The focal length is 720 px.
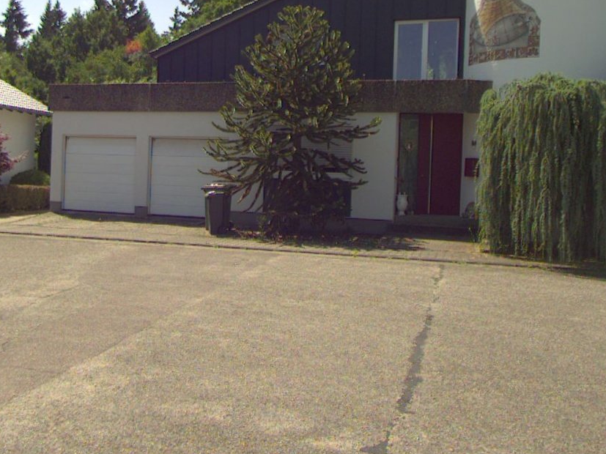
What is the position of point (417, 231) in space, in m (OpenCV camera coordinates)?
(2.41, 0.08, 16.61)

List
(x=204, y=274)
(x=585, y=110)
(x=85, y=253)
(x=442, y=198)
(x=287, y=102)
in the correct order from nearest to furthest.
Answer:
(x=204, y=274) → (x=85, y=253) → (x=585, y=110) → (x=287, y=102) → (x=442, y=198)

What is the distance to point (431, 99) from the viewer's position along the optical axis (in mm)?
17786

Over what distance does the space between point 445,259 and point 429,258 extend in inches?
9.4

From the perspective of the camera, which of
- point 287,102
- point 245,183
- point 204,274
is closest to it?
point 204,274

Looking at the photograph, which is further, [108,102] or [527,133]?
[108,102]

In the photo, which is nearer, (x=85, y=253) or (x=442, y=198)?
(x=85, y=253)

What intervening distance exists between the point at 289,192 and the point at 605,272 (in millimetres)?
6800

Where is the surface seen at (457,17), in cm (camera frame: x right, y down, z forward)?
(384, -515, 1916)

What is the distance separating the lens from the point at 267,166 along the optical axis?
55.9 feet

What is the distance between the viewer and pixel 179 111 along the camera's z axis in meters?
19.1

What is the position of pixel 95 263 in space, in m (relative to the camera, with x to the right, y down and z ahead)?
(-3.01, 0.54, 10.25)

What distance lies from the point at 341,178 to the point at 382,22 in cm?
505

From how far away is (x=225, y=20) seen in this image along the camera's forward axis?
20.3 meters

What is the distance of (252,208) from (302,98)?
305 cm

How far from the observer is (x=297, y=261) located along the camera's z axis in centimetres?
1155

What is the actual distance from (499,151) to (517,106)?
32.9 inches

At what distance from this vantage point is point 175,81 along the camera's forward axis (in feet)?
62.3

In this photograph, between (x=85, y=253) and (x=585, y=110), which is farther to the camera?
(x=585, y=110)

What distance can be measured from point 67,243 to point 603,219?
393 inches

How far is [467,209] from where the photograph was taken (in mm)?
18352

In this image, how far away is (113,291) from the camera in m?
8.13

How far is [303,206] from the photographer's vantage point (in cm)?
1600
